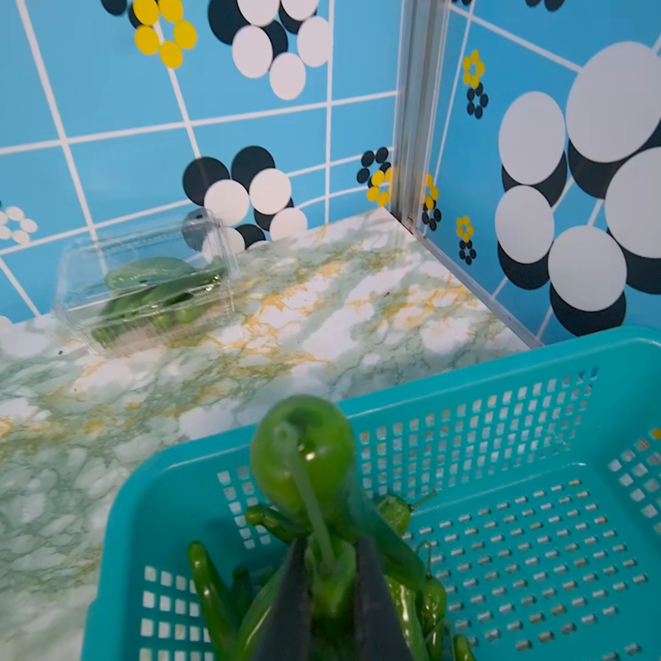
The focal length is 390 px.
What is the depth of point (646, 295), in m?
0.324
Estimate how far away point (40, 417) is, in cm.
36.2
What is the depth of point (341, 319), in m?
0.427
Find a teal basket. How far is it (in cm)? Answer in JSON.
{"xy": [637, 514], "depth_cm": 26.9}
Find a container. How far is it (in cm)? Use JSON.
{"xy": [143, 283], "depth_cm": 37.8}
